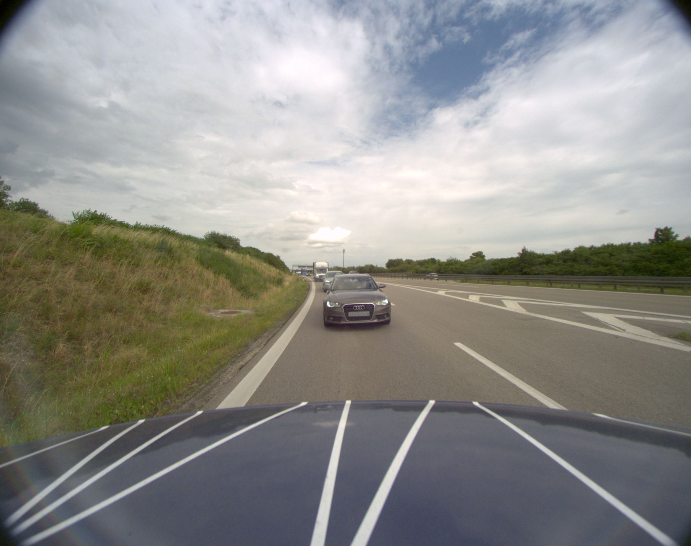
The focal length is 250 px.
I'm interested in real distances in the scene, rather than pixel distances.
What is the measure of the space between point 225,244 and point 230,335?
54261mm

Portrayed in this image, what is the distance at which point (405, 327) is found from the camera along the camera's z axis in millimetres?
7140

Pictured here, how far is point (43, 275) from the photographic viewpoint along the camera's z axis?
690 centimetres

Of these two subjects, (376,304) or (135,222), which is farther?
(135,222)

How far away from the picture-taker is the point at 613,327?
6.32 meters

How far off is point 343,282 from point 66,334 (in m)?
6.72

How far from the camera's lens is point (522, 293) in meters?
14.7

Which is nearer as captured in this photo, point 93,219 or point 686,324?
point 686,324

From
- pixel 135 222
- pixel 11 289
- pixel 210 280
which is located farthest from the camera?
pixel 135 222

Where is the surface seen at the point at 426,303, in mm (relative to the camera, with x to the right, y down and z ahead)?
(3951, 1490, 11953)

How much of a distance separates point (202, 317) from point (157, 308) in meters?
1.48

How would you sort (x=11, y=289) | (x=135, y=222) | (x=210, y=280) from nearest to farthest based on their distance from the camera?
(x=11, y=289), (x=210, y=280), (x=135, y=222)

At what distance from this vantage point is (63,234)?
9094 mm

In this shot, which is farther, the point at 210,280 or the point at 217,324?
the point at 210,280

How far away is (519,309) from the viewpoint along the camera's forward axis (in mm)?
9343

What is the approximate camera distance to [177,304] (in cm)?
992

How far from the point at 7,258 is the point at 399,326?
10847 mm

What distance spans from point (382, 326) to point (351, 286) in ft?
5.97

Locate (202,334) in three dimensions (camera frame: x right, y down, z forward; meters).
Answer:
(-4.40, 1.89, 7.67)

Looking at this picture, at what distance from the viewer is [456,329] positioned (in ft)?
22.7

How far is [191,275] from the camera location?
45.5 ft

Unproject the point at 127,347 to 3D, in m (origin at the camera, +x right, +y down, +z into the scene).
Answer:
(-5.52, 1.89, 6.32)

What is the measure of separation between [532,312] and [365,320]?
6.58 metres
